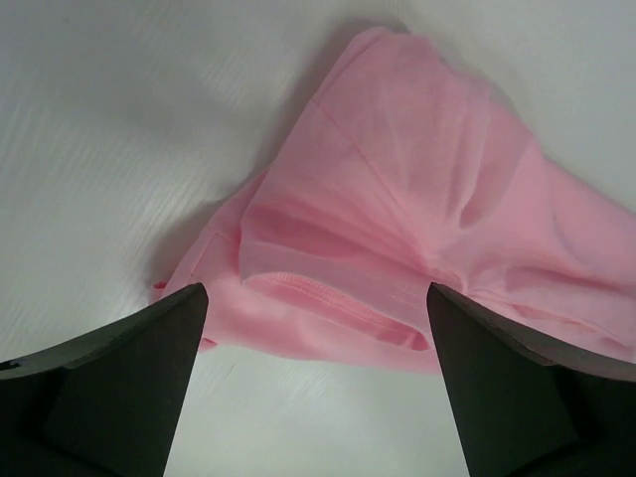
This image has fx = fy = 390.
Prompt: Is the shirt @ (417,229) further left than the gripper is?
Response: No

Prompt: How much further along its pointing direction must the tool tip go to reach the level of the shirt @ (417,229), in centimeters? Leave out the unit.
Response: 6.6

